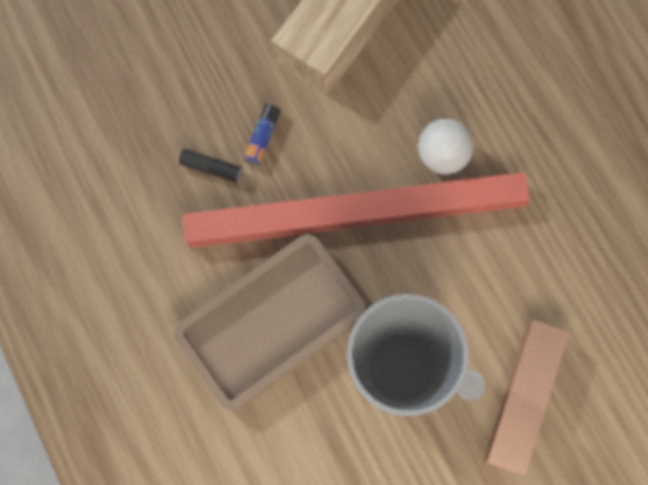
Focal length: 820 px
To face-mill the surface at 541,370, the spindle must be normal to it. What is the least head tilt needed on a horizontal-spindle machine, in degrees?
90 degrees.

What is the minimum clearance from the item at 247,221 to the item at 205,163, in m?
0.024 m.

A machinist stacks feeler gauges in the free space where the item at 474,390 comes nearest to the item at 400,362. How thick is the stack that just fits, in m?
0.015 m.

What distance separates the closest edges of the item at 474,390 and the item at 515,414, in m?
0.016 m.

